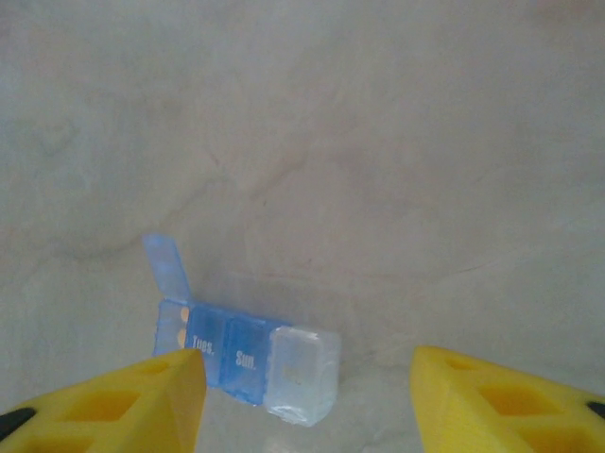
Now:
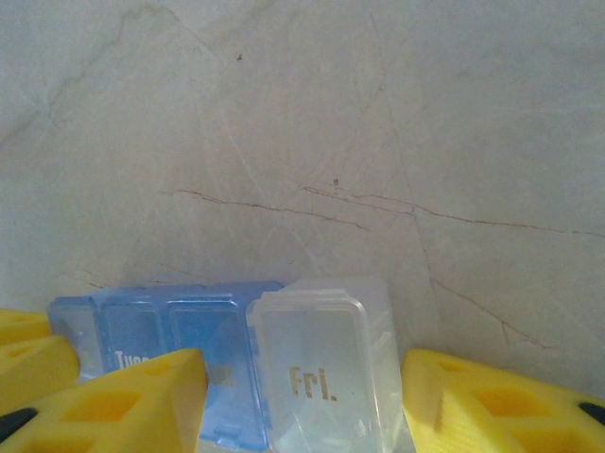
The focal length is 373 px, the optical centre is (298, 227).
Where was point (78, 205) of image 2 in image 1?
[171, 281]
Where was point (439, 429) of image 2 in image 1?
on the gripper
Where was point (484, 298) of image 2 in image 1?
[378, 315]
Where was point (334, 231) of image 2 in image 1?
[310, 287]
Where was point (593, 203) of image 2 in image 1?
[414, 267]
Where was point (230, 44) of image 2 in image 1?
[261, 197]
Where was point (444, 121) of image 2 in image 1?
[355, 233]
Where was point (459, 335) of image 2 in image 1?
[369, 336]
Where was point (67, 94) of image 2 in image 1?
[171, 219]
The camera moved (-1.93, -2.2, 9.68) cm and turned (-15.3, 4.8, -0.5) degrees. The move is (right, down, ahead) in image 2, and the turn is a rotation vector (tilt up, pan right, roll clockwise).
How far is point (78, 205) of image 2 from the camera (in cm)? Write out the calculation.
Same point in image 1: (171, 281)
Lens distortion: small
With the camera's turn undone = (171, 281) rotated by (15.3, -4.8, 0.5) degrees = (135, 180)
Disparity in x = 135 - 78 = 57 px
Pixels from centre = 135 - 298 = -163 px
Depth = (focal length × move right - pixels from centre × move ahead) / disparity = (373 × (-1.93) - (-163) × 9.68) / 57 = (-719.89 - (-1577.84)) / 57 = 857.95 / 57 = 15.1 cm
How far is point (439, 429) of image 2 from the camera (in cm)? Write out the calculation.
Same point in image 1: it moves with the camera, so can't triangulate
Depth by eye ≈ 7.0 cm
